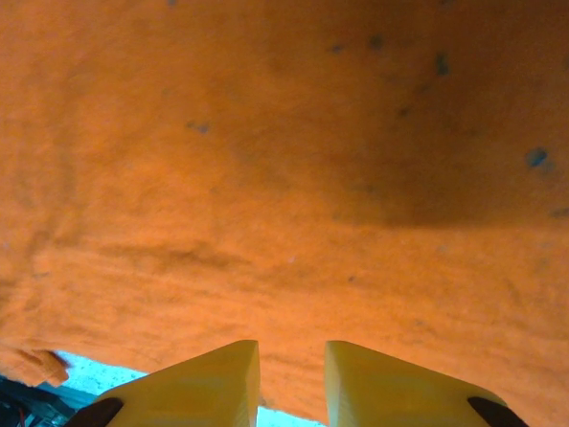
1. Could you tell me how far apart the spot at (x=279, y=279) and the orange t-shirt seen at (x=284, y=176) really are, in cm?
Somewhere around 4.7cm.
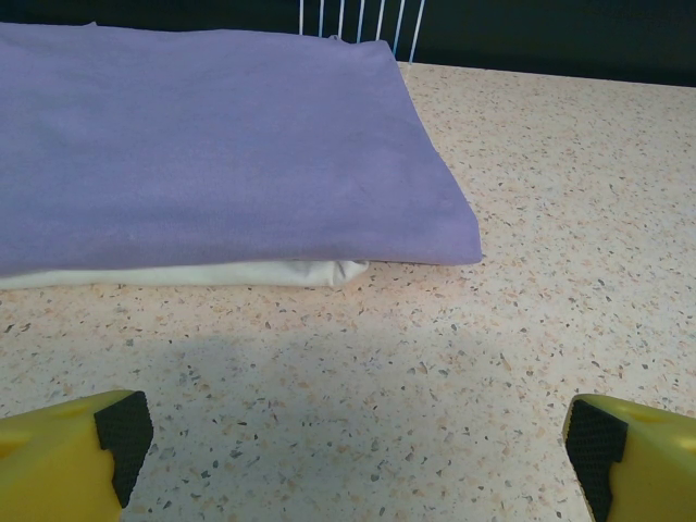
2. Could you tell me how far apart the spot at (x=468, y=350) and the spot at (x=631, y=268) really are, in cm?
Somewhere around 12.8cm.
